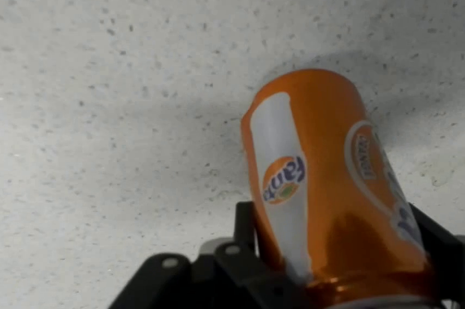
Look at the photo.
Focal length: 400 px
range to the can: 143 mm.
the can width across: 54 mm.
